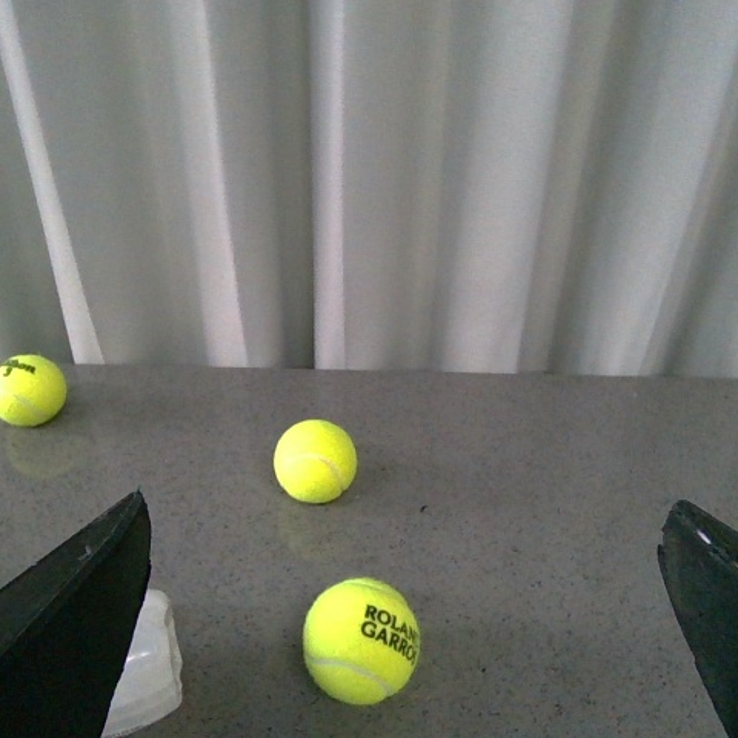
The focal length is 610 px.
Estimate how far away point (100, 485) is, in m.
0.53
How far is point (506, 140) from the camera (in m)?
0.58
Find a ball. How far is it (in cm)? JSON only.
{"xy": [360, 626], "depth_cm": 33.5}
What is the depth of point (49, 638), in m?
0.07
